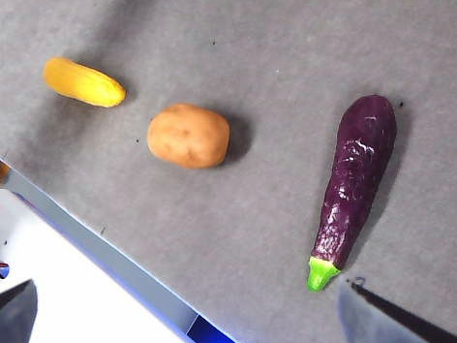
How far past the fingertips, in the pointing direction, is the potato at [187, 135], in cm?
approx. 29.3 centimetres
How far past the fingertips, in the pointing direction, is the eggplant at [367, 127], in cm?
approx. 23.3 centimetres
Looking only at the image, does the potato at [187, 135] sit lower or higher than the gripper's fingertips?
higher
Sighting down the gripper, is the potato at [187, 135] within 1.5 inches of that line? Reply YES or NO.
YES
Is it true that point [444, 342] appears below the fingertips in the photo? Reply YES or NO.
YES
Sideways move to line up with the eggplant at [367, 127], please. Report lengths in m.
right by 0.139 metres
